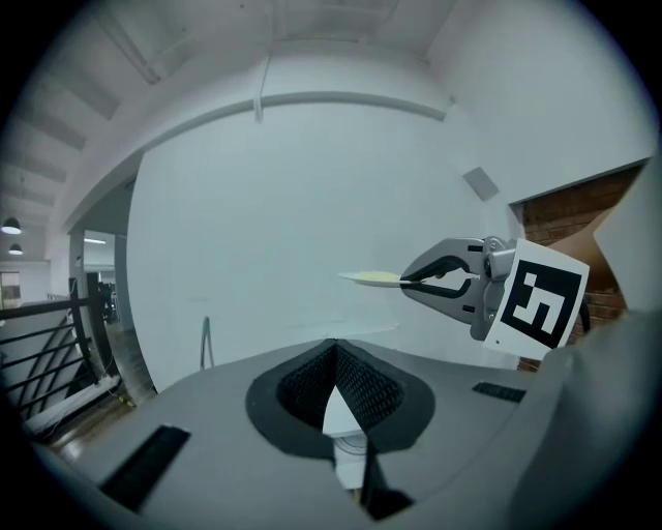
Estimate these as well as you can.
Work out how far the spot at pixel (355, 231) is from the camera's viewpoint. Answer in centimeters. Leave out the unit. 66.9
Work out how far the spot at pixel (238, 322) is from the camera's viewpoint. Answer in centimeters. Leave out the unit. 61.6
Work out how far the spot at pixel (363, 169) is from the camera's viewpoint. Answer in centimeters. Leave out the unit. 68.0
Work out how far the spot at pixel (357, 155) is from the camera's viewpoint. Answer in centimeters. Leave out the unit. 68.0
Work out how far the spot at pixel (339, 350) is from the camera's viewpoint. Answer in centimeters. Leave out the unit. 9.7
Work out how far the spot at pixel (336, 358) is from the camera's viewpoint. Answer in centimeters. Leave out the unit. 9.9
